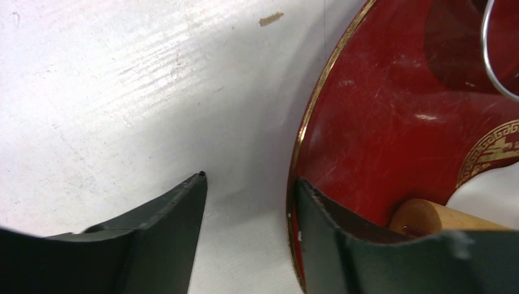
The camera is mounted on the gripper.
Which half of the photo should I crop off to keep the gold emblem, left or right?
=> left
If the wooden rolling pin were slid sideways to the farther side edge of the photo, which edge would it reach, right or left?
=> left
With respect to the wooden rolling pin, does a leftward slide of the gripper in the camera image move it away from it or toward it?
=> away from it
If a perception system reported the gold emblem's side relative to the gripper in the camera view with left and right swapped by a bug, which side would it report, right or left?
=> left
